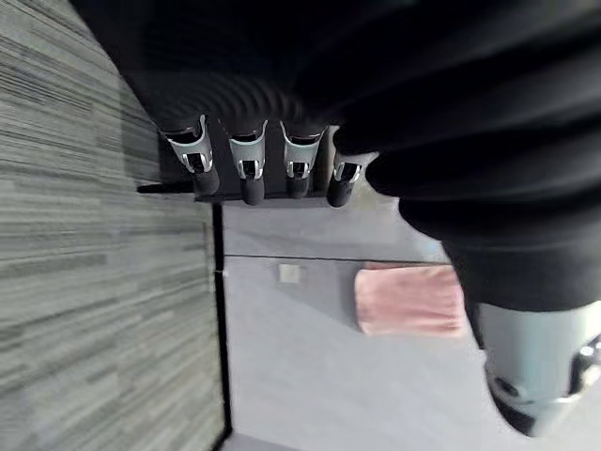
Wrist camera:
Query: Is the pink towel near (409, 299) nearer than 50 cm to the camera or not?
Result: Nope.
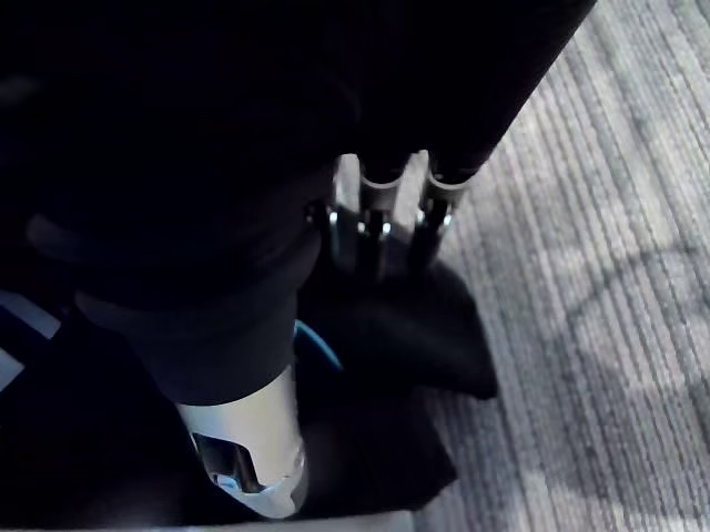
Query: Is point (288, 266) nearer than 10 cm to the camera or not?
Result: Yep.
